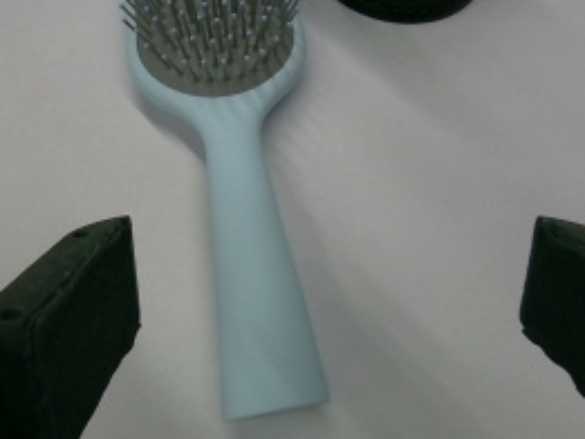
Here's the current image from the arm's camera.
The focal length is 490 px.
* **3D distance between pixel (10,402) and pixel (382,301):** 12 centimetres
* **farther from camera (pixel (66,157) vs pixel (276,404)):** Pixel (66,157)
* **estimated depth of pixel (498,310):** 17 centimetres
